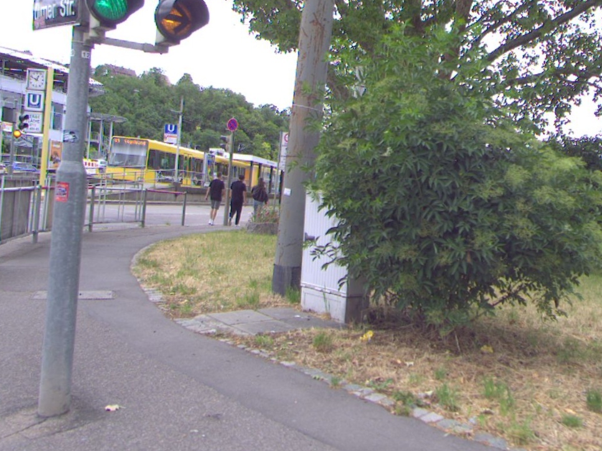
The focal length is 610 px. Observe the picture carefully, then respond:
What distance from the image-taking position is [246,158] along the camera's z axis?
4902cm

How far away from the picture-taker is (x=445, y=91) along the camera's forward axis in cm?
481

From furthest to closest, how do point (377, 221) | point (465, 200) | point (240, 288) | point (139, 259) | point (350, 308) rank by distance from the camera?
point (139, 259), point (240, 288), point (350, 308), point (377, 221), point (465, 200)

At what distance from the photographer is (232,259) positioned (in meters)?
10.5

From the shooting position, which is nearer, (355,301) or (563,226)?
(563,226)

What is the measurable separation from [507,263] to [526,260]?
186 millimetres

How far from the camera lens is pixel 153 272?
8.92 metres

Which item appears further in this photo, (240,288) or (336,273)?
(240,288)

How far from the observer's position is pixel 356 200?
5215 millimetres

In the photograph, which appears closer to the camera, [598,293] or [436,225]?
[436,225]

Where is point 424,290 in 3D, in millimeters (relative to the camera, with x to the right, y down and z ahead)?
(1035, 522, 5026)

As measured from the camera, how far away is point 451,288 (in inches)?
197

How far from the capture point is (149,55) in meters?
3.82

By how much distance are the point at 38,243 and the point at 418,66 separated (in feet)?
28.7

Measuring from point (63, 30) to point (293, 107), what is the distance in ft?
12.1

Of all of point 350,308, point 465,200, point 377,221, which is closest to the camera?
point 465,200

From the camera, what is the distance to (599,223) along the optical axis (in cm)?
521

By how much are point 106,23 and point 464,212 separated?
2759 millimetres

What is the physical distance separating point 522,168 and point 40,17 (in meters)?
3.59

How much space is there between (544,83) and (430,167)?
197 cm

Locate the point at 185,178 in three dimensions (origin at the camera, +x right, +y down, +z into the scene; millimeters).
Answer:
(-7561, -3072, 43341)

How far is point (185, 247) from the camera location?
38.9 ft

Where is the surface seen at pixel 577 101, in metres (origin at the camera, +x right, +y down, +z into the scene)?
(9.23, -3.99, 19.33)
